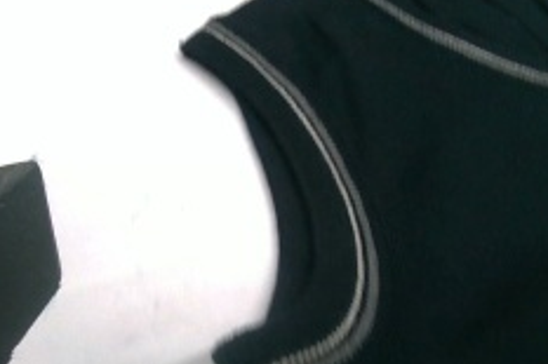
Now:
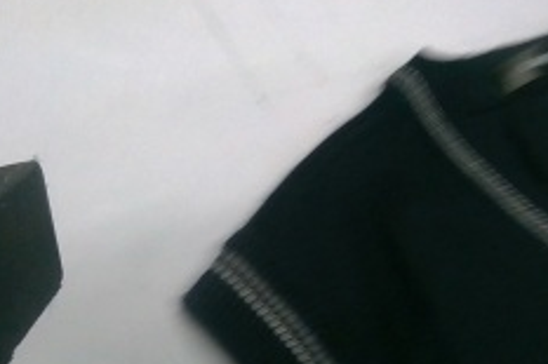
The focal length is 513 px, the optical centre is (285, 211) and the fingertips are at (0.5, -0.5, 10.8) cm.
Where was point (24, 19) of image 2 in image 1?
out of view
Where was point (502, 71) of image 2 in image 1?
out of view
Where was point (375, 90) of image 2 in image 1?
out of view
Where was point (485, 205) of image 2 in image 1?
[404, 29]
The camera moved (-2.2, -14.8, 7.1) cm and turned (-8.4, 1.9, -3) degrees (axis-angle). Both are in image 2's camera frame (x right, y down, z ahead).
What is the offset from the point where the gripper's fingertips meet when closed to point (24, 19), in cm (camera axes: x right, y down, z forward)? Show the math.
In image 1: out of view, so can't triangulate
Estimated depth: about 20.4 cm
Right of the camera = (x - centre x) * depth / focal length = (24 - 285) * 20.4 / 513 = -10.4 cm
Down from the camera = (y - centre y) * depth / focal length = (19 - 211) * 20.4 / 513 = -7.6 cm
From the fingertips = (right, down, depth) - fingertips = (-10.4, -7.6, 20.4) - (0.5, -0.5, 10.8) = (-10.9, -7.1, 9.6) cm
Between the fingers? no
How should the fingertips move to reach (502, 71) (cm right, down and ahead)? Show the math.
In image 1: out of view, so can't triangulate
Estimated depth: about 23.1 cm
Right of the camera: about 9.9 cm
Down from the camera: about -6.4 cm
From the fingertips = (right, down, depth) - fingertips = (9.9, -6.4, 23.1) - (0.5, -0.5, 10.8) = (9.4, -5.9, 12.3) cm
Between the fingers? no
